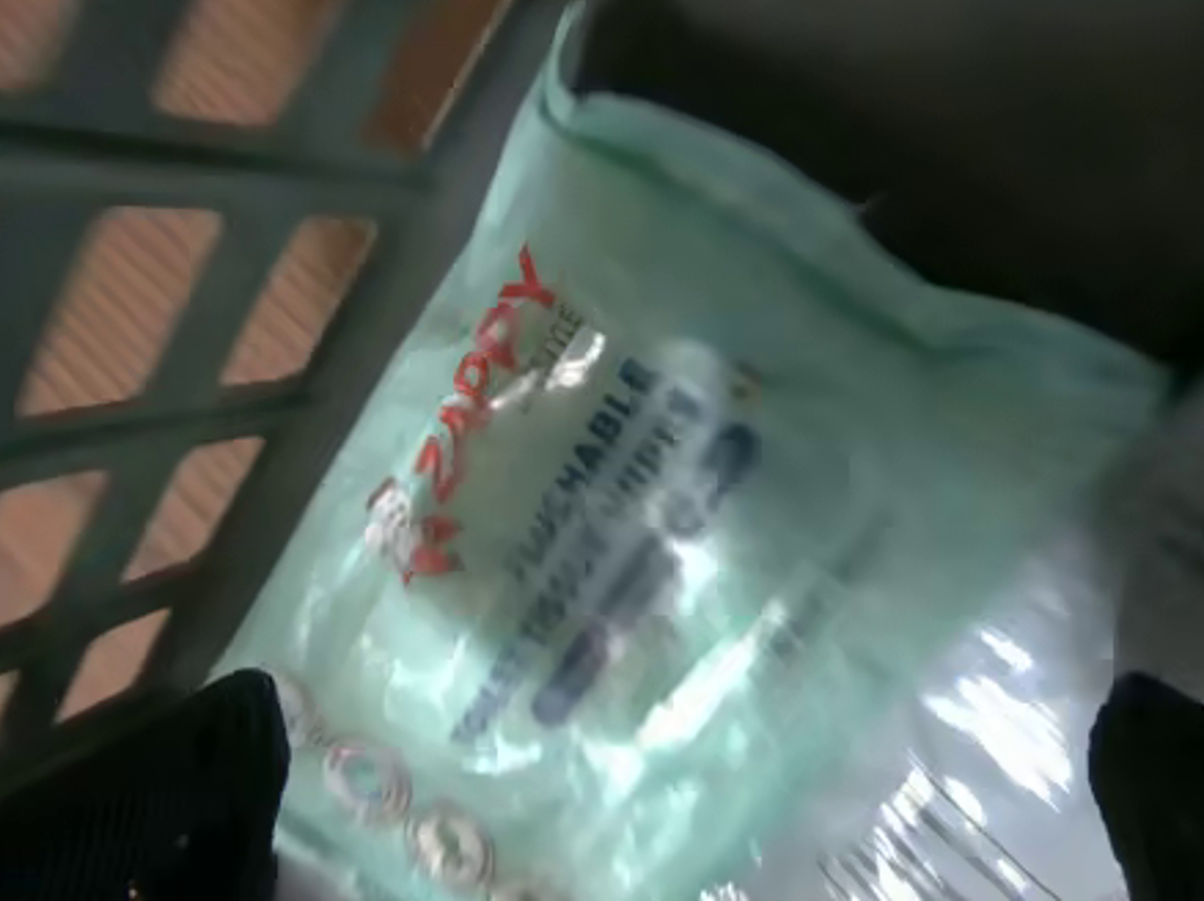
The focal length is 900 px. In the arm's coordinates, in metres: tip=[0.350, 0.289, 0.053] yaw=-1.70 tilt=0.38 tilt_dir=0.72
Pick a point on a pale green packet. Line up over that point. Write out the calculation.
Pale green packet: pixel (674, 435)
Spot straight below the gripper: (703, 666)
Offset right in the picture ≈ -0.004 m
Offset up in the picture ≈ 0.029 m
Picture right, in the arm's axes = (cos(yaw), sin(yaw)) = (cos(-1.70), sin(-1.70)) = (-0.129, -0.992)
Picture up, in the arm's axes = (-sin(yaw), cos(yaw)) = (0.992, -0.129)
Move = offset right × picture right + offset up × picture up = -0.004 × (-0.129, -0.992) + 0.029 × (0.992, -0.129) = (0.029, 0.000) m
Goal = tip + move = (0.350, 0.289) + (0.029, 0.000) = (0.379, 0.289) m
Distance to move = √(0.029² + 0.000²) = 0.029 m
Lined up before the move (within 0.02 m)? 0.029 ≥ 0.02, so no
